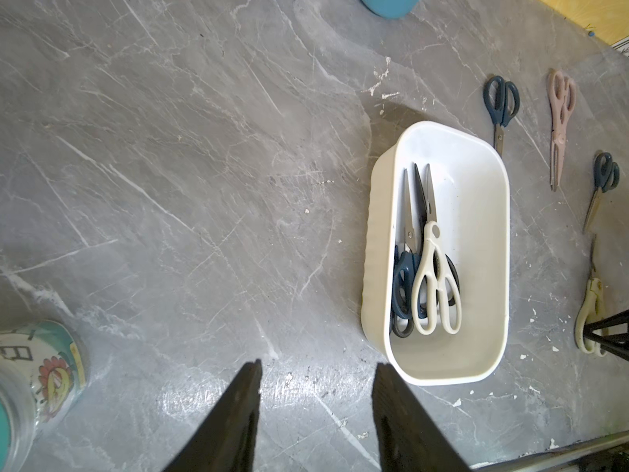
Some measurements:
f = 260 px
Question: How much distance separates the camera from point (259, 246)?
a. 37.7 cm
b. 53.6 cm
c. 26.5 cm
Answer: c

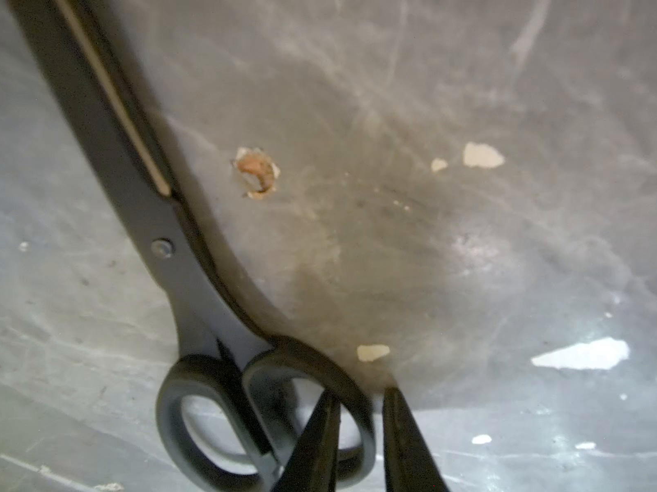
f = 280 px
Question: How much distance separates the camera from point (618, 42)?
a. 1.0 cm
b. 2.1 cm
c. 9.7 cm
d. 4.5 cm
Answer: d

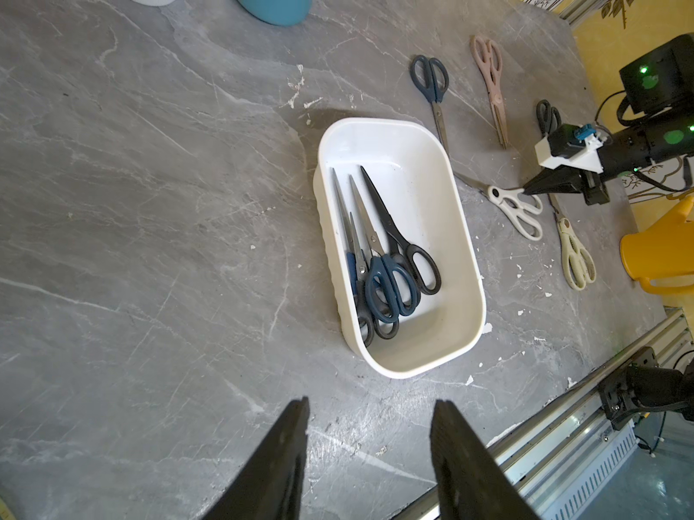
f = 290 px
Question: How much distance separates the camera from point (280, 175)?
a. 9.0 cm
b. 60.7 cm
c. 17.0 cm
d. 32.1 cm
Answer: d

